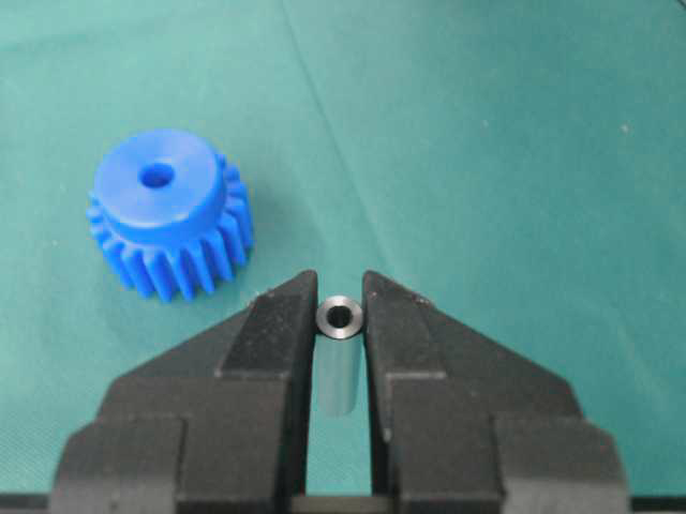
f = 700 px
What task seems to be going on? The robot seems to be handling parts for a gear assembly.
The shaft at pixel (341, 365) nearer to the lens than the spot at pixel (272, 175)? yes
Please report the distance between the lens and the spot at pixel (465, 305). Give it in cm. 28.7
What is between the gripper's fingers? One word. Shaft
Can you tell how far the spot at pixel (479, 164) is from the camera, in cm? 32.9
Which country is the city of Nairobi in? Kenya
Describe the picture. Two dark gripper fingers are around a small silvery cylinder with a hole in its end, with a blue toothed gear nearby on a green surface.
